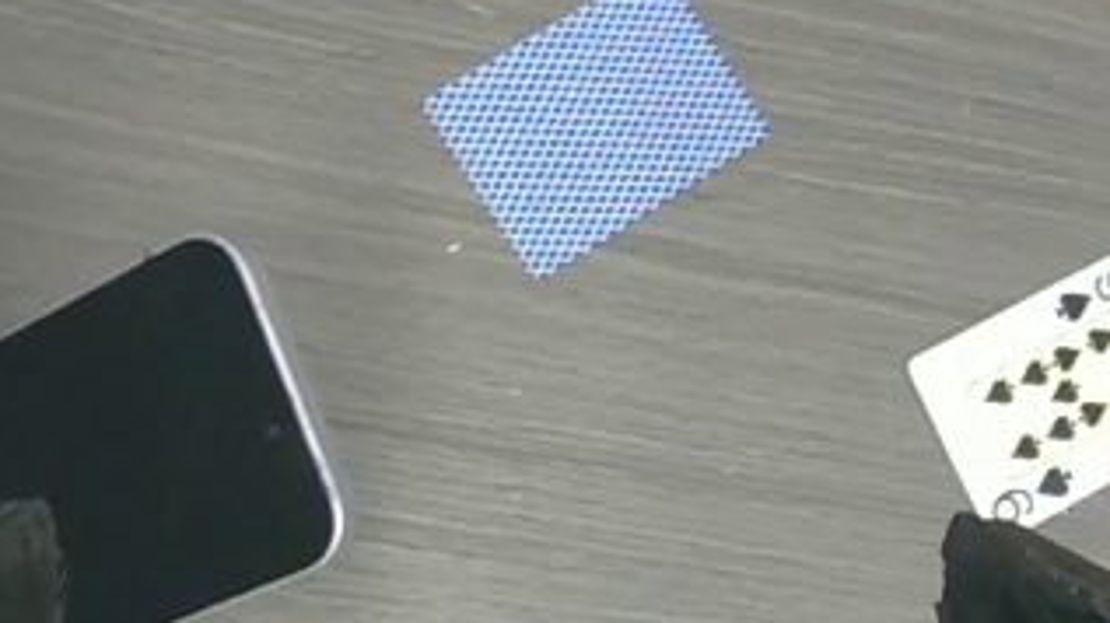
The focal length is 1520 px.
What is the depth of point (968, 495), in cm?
46.0
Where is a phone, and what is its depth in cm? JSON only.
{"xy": [124, 414], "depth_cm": 30.6}
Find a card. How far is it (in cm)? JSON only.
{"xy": [1062, 397], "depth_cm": 46.9}
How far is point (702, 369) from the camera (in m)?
0.449
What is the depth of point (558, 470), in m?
0.438
